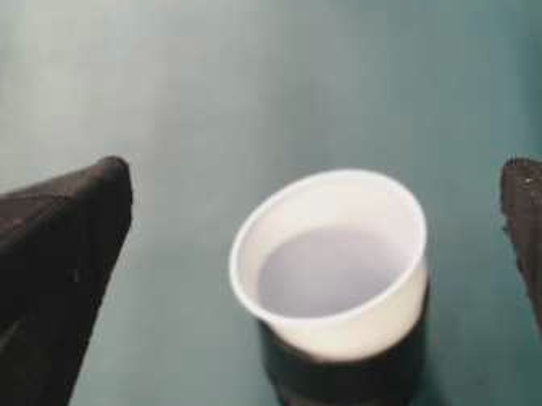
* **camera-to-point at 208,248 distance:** 51.1 cm
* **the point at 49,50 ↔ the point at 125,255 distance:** 17.5 cm
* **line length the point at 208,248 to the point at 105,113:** 12.2 cm
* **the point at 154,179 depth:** 54.7 cm
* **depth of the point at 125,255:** 51.3 cm
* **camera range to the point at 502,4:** 62.0 cm
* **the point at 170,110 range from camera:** 58.2 cm
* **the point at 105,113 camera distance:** 58.5 cm
